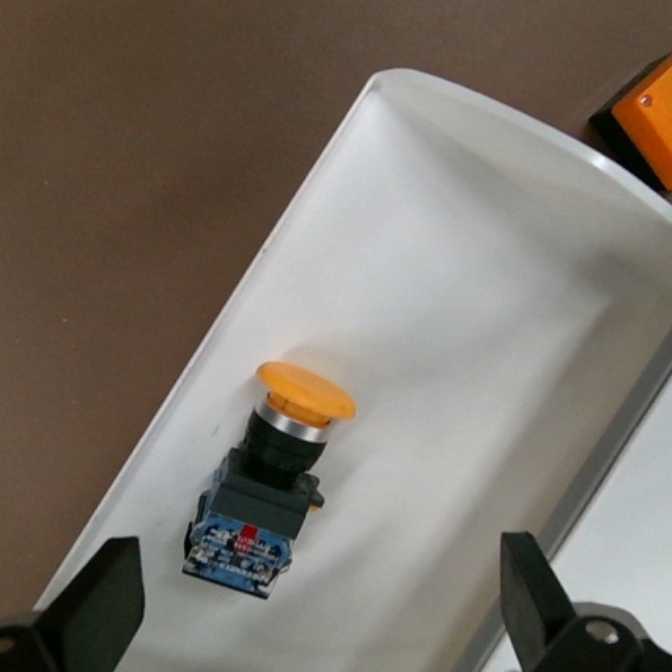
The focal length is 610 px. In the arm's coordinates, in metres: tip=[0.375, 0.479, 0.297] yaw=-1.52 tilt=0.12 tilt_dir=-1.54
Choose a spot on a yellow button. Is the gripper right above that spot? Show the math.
Yellow button: pixel (304, 395)
Spot straight below the gripper: (312, 472)
Error right in the picture ~ -0.002 m
Error up in the picture ~ 0.029 m
Picture right, in the arm's axes = (cos(yaw), sin(yaw)) = (cos(-1.52), sin(-1.52)) = (0.051, -0.999)
Picture up, in the arm's axes = (-sin(yaw), cos(yaw)) = (0.999, 0.051)
Move = error right * picture right + error up * picture up = -0.002 * (0.051, -0.999) + 0.029 * (0.999, 0.051) = (0.029, 0.003) m
Target = tip + move = (0.375, 0.479) + (0.029, 0.003) = (0.404, 0.482) m
Length of the move = sqrt(0.029**2 + 0.003**2) = 0.029 m
Lined up (within 0.02 m)? 0.029 >= 0.02, so no
